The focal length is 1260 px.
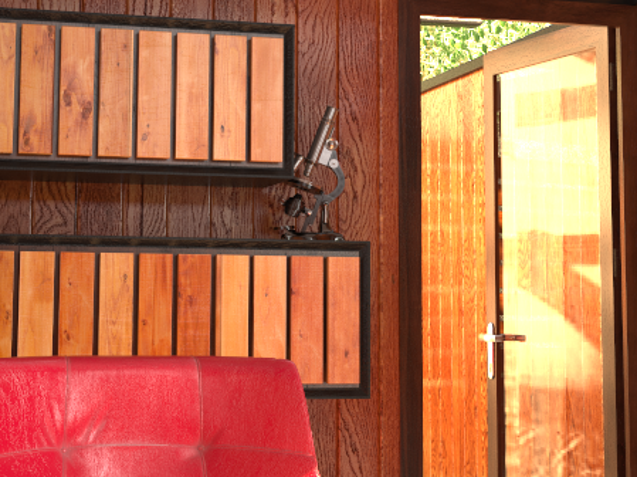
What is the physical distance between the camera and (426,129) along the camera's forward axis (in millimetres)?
5375

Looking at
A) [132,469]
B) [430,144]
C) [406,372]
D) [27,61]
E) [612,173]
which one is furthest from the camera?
[430,144]

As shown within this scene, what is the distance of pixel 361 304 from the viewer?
3176mm

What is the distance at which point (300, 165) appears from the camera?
3224 millimetres

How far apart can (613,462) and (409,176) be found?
1038 millimetres

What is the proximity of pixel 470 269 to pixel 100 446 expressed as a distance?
9.44 feet

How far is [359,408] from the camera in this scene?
3464mm

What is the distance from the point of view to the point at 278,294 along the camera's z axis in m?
3.09

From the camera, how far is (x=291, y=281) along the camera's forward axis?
3.10m

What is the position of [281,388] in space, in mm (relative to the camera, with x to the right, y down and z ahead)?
(-65, 258, 2197)

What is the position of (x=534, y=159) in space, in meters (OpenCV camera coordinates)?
(0.70, -0.26, 4.13)

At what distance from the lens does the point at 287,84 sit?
314 centimetres

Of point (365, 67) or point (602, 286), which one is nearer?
point (365, 67)

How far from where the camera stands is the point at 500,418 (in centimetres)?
428

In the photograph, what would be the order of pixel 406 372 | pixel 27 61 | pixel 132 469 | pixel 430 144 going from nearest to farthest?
pixel 132 469 → pixel 27 61 → pixel 406 372 → pixel 430 144

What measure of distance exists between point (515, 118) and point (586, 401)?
96 cm

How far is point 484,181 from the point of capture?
4.80m

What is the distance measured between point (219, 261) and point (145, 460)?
875mm

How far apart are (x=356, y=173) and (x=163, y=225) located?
1.84ft

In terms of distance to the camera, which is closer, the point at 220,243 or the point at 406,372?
the point at 220,243

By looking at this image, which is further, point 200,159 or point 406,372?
point 406,372

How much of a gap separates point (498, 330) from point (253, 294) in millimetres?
1450

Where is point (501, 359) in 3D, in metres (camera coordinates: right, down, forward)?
(0.61, 0.40, 4.28)
